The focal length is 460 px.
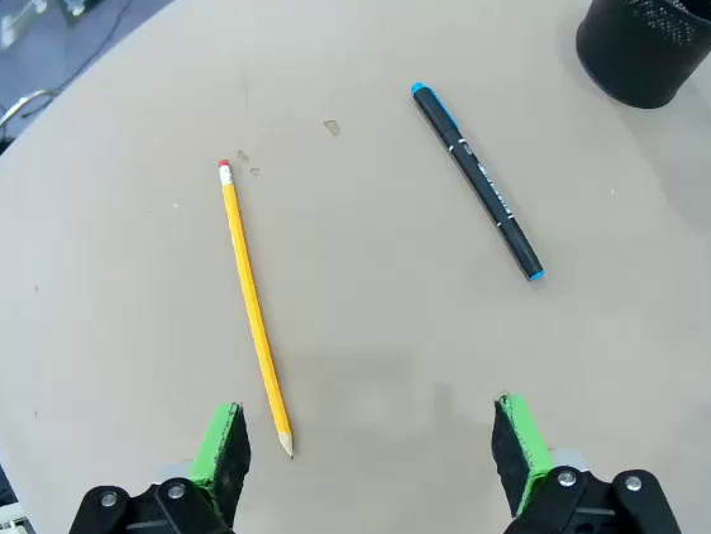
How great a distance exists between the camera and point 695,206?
0.230 metres

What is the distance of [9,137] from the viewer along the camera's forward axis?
4.116ft

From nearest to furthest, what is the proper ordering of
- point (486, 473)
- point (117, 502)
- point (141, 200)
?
1. point (117, 502)
2. point (486, 473)
3. point (141, 200)

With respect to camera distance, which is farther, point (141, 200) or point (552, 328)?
point (141, 200)

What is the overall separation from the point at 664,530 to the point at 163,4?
1.671 meters

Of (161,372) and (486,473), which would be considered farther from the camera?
(161,372)

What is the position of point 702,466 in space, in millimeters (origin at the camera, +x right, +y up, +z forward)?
(216, -121, 205)

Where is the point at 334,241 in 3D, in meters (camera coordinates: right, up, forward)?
(-0.012, 0.015, 0.259)

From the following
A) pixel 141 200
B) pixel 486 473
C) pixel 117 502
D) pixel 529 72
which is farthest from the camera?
pixel 141 200

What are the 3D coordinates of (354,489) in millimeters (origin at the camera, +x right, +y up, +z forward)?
(0, -124, 236)

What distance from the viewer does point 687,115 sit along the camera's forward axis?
9.41 inches

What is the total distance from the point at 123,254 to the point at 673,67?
0.358m

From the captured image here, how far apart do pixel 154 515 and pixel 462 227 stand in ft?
0.686

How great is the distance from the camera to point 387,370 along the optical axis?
0.800ft

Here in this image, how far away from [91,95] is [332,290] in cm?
25.1

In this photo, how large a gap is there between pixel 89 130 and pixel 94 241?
0.090m

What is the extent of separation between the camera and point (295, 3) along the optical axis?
0.949ft

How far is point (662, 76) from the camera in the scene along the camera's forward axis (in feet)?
0.684

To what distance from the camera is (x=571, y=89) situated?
253mm

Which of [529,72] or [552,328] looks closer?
[552,328]

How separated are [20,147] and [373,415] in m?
0.357

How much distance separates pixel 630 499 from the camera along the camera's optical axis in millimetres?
77

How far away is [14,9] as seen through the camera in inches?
56.08
